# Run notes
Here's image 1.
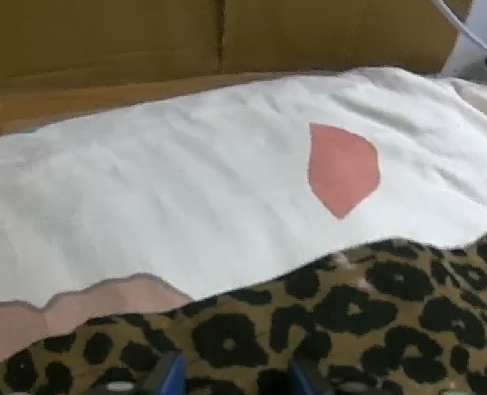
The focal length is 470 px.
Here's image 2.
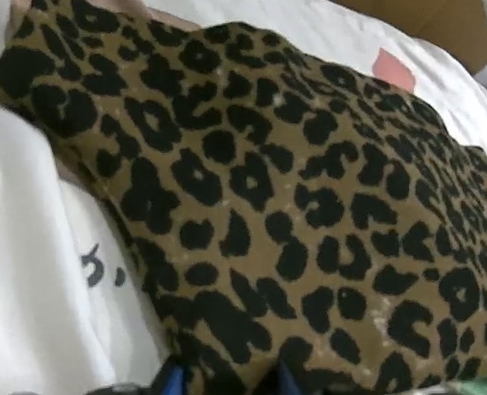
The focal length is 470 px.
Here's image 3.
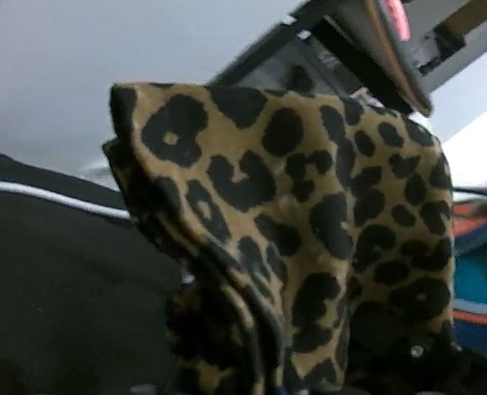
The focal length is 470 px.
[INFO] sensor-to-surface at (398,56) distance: 63.5 centimetres
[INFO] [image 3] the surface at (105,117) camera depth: 39.5 centimetres
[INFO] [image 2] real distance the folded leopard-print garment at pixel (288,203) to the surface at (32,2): 17.1 centimetres
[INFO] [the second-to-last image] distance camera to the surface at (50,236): 16.8 centimetres
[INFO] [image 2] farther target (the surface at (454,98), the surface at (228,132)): the surface at (454,98)
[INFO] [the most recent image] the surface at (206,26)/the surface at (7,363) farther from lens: the surface at (206,26)
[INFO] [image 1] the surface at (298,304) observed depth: 18.9 centimetres
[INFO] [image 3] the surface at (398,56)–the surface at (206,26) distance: 37.1 centimetres
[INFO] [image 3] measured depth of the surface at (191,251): 11.3 centimetres
